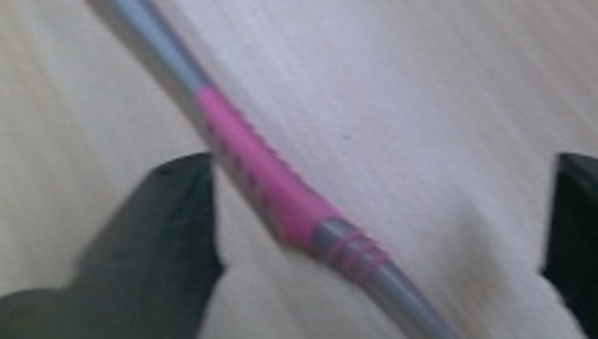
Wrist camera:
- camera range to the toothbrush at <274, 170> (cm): 12.3
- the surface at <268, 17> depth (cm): 13.9
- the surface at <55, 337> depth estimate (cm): 6.2
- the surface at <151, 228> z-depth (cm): 7.7
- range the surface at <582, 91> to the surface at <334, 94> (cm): 5.8
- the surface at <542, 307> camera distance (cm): 12.4
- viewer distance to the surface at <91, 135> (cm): 13.2
